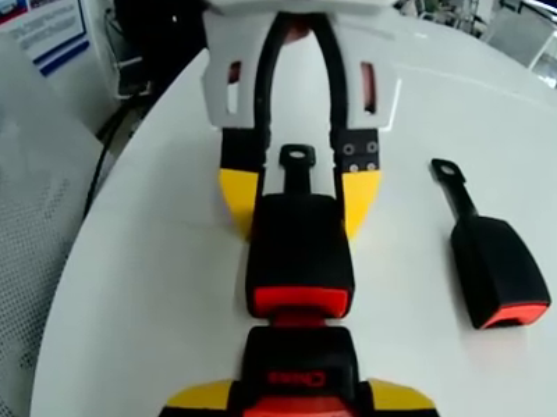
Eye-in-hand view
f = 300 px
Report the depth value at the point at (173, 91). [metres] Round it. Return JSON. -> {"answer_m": 0.36}
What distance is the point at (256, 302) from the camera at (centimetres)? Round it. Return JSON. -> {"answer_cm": 12}
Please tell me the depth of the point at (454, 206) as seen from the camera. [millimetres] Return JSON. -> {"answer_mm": 191}
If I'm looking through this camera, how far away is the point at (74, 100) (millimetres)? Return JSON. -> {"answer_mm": 1492}
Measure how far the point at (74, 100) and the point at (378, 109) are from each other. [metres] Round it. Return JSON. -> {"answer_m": 2.05}
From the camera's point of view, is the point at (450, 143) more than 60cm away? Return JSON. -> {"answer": false}
